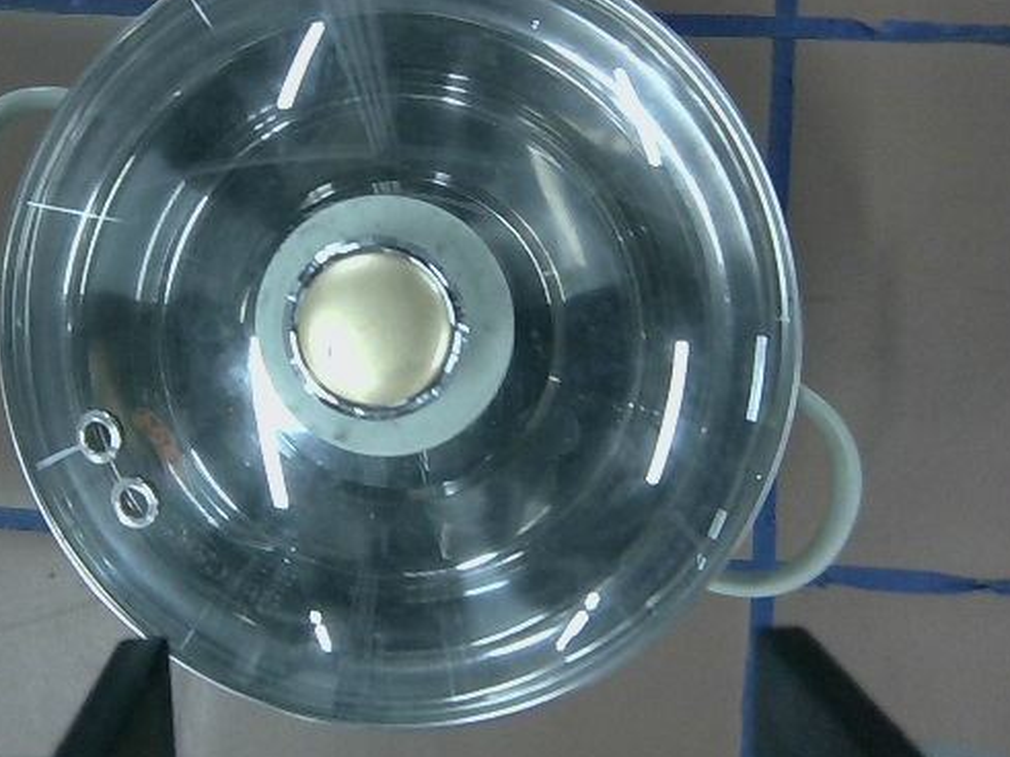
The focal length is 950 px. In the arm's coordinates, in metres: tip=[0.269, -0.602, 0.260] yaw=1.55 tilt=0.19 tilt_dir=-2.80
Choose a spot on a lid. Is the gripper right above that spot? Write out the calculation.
Lid: at (402, 336)
Spot straight below the gripper: (456, 489)
Gap right in the image ~ -0.012 m
Gap up in the image ~ 0.058 m
Image right, in the arm's axes = (cos(yaw), sin(yaw)) = (cos(1.55), sin(1.55)) = (0.021, 1.000)
Image up, in the arm's axes = (-sin(yaw), cos(yaw)) = (-1.000, 0.021)
Move = gap right * image right + gap up * image up = -0.012 * (0.021, 1.000) + 0.058 * (-1.000, 0.021) = (-0.058, -0.011) m
Goal = tip + move = (0.269, -0.602) + (-0.058, -0.011) = (0.211, -0.613) m
Length of the move = sqrt((-0.058)**2 + (-0.011)**2) = 0.059 m
Lined up (within 0.02 m)? 0.059 >= 0.02, so no
